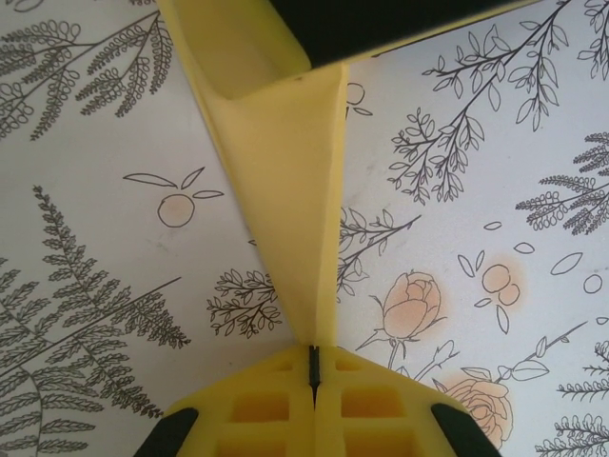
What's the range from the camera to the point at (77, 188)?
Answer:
Somewhere near 84 mm.
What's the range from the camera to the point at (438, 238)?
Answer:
Somewhere near 100 mm.
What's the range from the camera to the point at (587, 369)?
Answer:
Somewhere near 111 mm.
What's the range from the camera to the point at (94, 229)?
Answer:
Somewhere near 86 mm.
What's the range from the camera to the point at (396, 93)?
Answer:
Somewhere near 95 mm.
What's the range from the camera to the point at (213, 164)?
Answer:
Somewhere near 89 mm.
